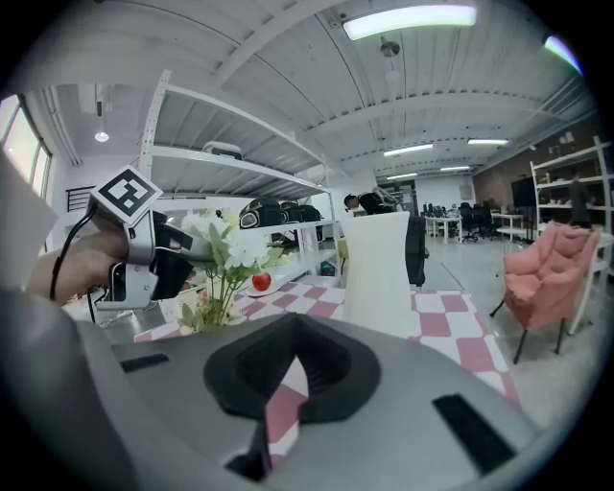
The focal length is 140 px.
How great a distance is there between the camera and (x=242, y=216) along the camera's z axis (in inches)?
44.27

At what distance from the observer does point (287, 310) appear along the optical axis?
0.412 meters

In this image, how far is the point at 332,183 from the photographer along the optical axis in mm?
5152

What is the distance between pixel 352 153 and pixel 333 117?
179.5 centimetres

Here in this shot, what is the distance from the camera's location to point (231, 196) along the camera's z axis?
4.402 ft

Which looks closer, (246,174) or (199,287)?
(199,287)

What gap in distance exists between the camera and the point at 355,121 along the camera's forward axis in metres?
2.021

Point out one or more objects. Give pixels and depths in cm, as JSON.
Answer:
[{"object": "vase", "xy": [375, 272], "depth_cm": 13.5}]

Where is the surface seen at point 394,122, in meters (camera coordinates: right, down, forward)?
(1.912, -2.436, 2.045)

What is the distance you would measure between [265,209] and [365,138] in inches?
132.09

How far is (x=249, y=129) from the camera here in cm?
95.7

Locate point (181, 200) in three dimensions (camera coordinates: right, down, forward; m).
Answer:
(-4.758, -1.792, 4.844)

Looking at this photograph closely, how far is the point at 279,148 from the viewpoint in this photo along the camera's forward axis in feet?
4.387

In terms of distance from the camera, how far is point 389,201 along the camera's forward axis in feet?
6.660

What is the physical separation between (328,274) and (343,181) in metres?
3.986

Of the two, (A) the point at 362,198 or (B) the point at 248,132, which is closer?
(B) the point at 248,132

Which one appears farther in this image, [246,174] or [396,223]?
[246,174]

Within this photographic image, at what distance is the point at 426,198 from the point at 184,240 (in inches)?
241.85
